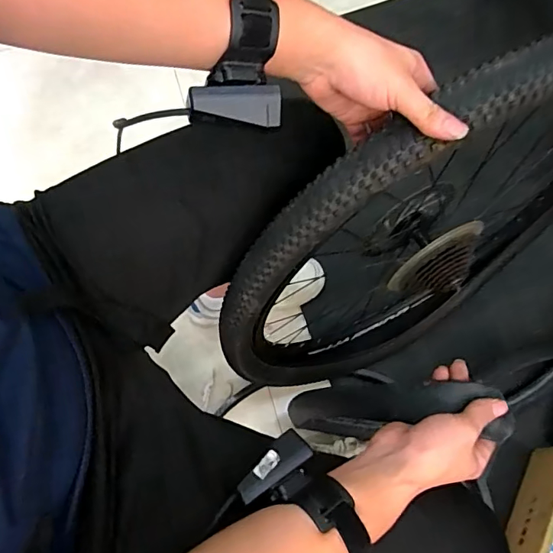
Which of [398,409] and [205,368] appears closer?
[398,409]

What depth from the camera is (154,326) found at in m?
0.50

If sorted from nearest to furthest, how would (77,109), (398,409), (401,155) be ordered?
(401,155) → (398,409) → (77,109)

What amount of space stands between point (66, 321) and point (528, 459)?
0.87 m

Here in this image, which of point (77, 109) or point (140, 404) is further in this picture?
point (77, 109)

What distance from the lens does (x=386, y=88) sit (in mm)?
374

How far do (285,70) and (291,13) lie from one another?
0.04 meters

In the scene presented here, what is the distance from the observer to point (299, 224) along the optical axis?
434 millimetres

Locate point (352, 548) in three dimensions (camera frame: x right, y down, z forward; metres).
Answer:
(0.054, 0.197, 0.330)

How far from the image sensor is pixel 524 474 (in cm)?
86.5

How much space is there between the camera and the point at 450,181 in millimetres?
657

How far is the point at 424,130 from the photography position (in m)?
0.38

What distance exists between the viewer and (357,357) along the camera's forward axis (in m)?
0.90

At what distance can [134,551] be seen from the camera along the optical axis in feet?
1.13

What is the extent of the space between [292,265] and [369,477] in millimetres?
205

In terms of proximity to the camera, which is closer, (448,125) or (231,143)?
(448,125)

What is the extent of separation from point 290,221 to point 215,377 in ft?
1.88

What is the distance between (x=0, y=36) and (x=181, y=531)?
14.58 inches

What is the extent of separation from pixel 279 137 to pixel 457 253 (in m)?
0.32

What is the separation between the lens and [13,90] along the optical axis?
1.25 metres

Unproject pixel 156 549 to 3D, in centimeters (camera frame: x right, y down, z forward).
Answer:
(-9.4, 21.4, 35.2)

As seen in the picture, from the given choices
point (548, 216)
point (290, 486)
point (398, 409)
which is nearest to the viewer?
point (290, 486)

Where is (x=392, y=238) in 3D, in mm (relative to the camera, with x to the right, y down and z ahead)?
(173, -54, 720)
